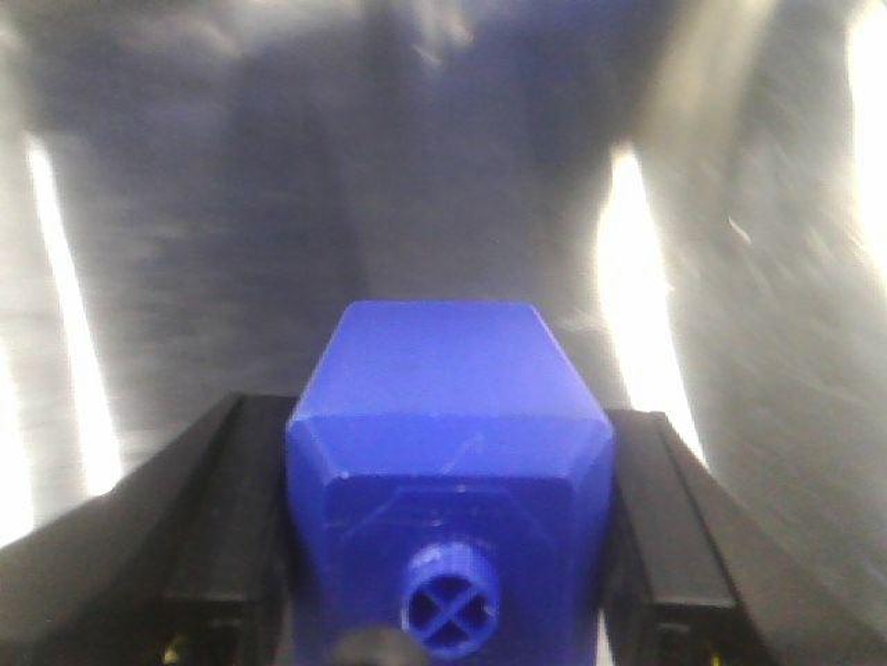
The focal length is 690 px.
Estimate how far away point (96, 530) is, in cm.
7.1
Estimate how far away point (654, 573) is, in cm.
7.3
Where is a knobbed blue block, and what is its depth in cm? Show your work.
Pixel: (451, 440)
Edge pixels: (288, 483), (610, 483)
Size in the image = 610 - 288 = 322 px
True size ≈ 4.1 cm
Depth = focal length * true size / size in the image = 690 * 4.1 / 322 = 8.8 cm
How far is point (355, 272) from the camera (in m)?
0.311
